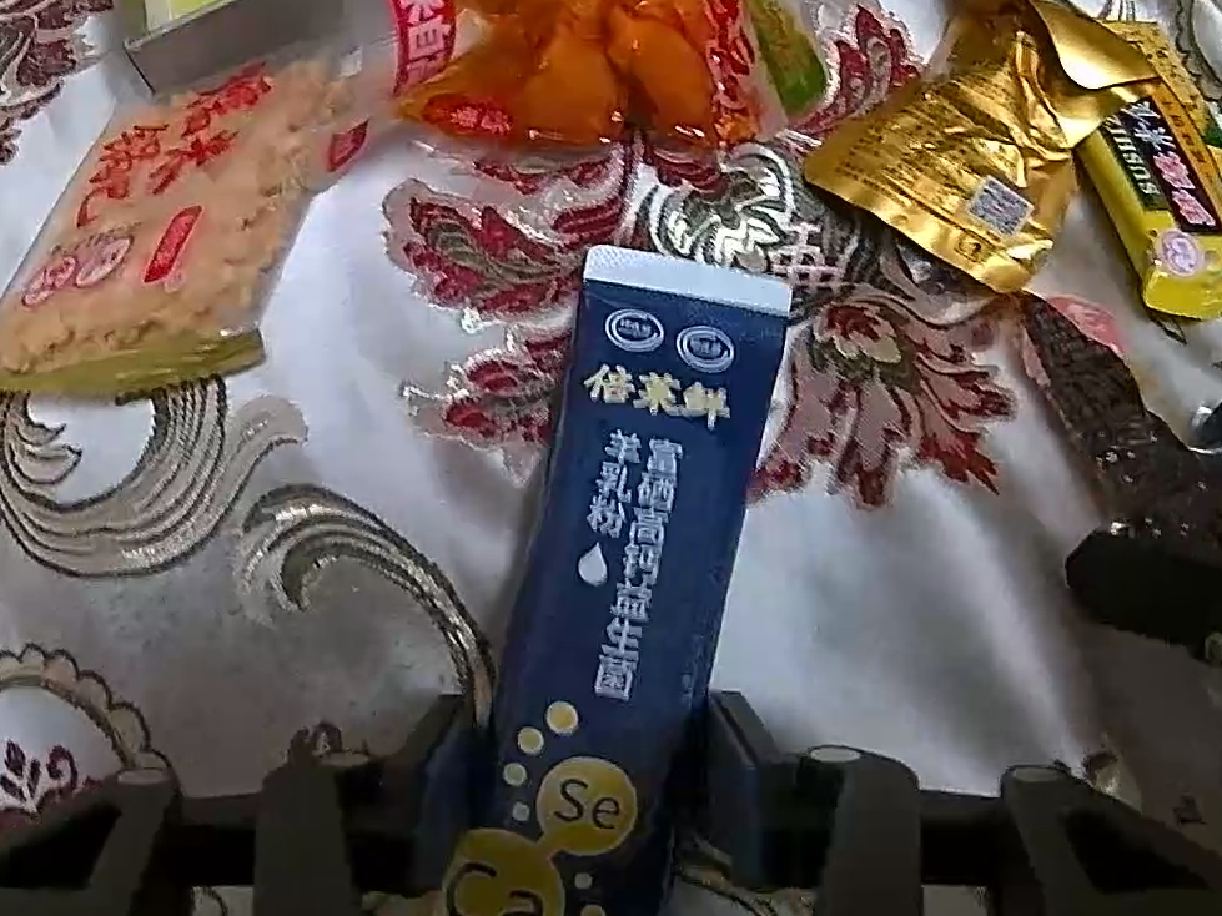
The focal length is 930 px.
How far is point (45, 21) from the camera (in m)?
0.25
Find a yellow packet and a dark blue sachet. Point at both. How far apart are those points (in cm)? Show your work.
Yellow packet: pixel (1193, 205), depth ~ 19.2 cm
Dark blue sachet: pixel (655, 479), depth ~ 15.6 cm
Difference in the image plane ~ 16.0 cm
Depth difference = 19.2 - 15.6 = 3.6 cm
Straight-line distance = sqrt(difference in the image plane**2 + depth difference**2) = sqrt(16.0**2 + 3.6**2) = 16.4 cm
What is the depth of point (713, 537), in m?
0.15
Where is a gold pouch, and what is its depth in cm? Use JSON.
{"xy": [970, 155], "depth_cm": 20.3}
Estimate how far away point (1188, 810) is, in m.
0.14
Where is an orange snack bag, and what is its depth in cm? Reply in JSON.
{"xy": [582, 43], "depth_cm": 19.1}
